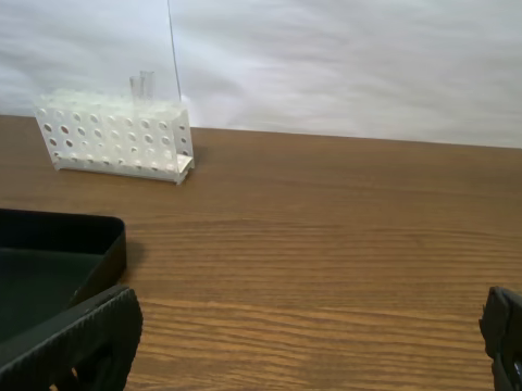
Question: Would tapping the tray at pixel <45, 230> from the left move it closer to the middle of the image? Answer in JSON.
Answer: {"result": "yes"}

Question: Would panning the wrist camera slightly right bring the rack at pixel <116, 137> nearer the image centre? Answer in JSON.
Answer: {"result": "no"}

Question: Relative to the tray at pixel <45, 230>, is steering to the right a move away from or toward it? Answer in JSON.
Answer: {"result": "away from"}

